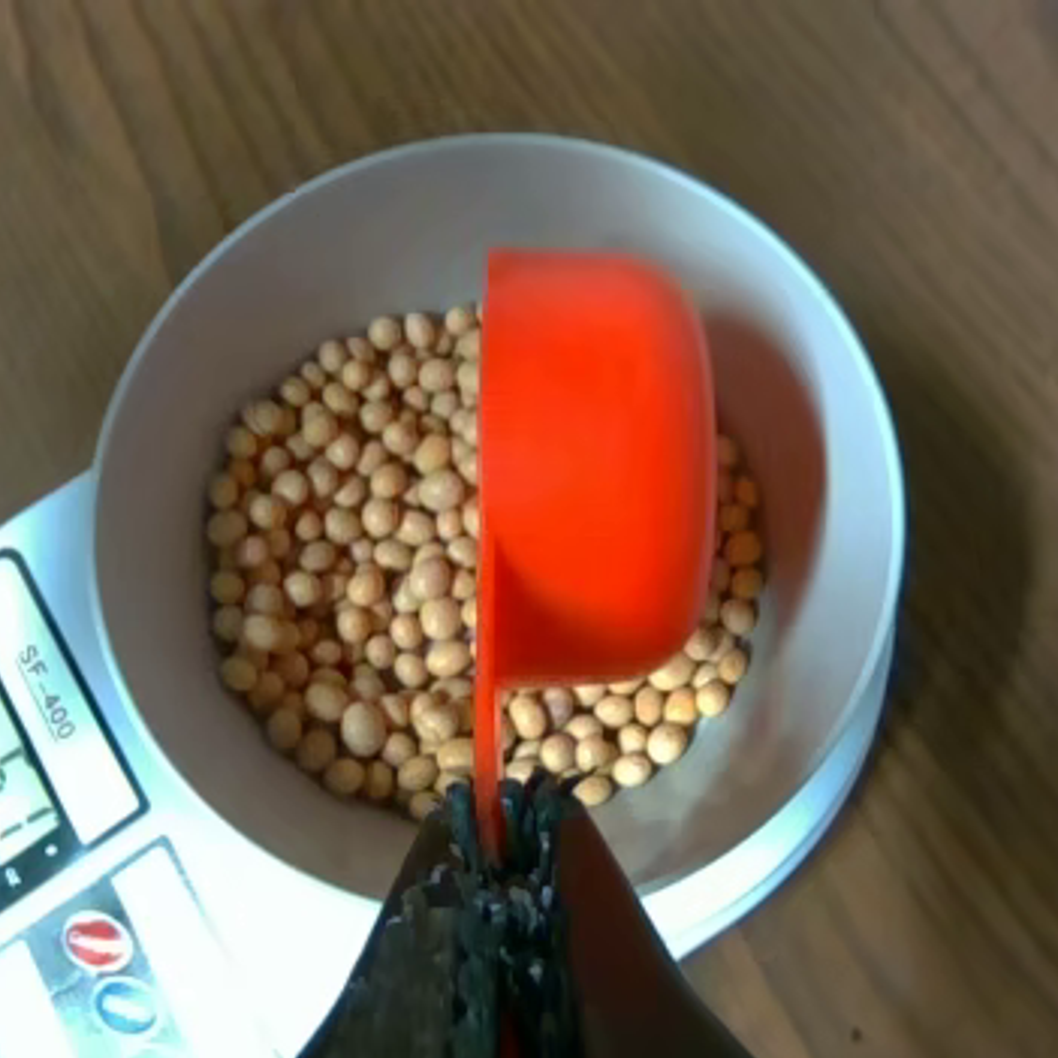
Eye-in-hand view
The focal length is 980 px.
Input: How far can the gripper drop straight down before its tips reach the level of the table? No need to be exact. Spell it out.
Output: Twelve centimetres
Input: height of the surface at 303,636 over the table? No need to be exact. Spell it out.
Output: Five centimetres
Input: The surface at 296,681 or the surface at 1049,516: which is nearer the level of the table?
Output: The surface at 1049,516
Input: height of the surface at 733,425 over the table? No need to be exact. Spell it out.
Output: Five centimetres
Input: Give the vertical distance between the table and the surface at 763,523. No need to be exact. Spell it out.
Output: Five centimetres
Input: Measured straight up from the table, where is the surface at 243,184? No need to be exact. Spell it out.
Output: Zero centimetres
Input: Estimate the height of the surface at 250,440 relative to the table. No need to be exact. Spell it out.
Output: Six centimetres
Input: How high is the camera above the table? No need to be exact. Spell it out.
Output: Twenty-two centimetres
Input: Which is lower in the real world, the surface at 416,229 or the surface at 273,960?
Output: The surface at 273,960
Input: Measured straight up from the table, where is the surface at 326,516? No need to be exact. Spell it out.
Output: Five centimetres
